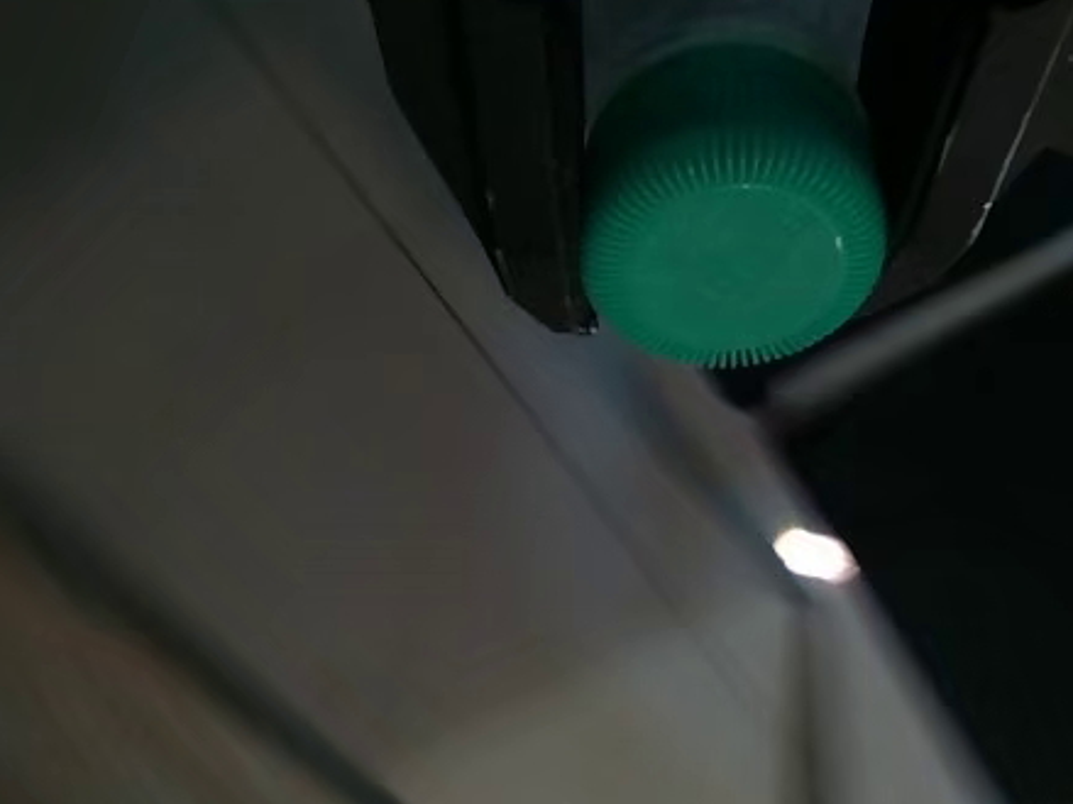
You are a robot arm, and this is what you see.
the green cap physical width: 0.024 meters
